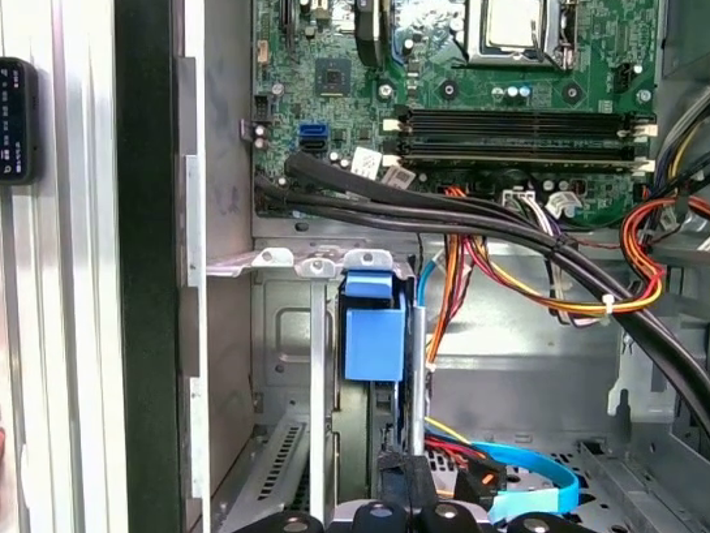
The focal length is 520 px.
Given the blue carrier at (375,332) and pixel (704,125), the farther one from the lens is pixel (704,125).
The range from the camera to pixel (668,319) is 280mm.
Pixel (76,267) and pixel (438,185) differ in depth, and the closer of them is pixel (438,185).
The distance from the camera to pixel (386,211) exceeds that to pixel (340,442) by 56mm.
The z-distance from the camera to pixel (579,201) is 291mm.
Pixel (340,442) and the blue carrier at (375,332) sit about 45mm from each other.
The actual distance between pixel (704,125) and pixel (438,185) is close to 175mm.
